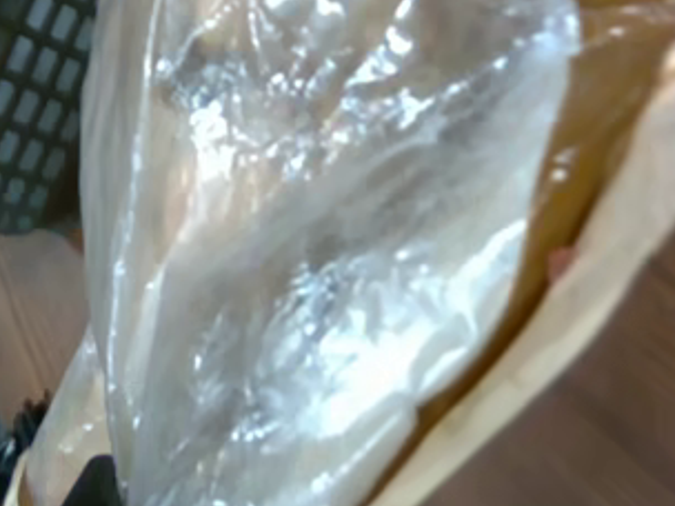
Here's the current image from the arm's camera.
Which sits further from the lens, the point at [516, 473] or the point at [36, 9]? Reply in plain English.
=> It's the point at [36, 9].
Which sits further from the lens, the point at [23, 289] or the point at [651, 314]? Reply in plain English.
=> It's the point at [23, 289].
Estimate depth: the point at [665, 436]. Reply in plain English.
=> About 30.8 centimeters.
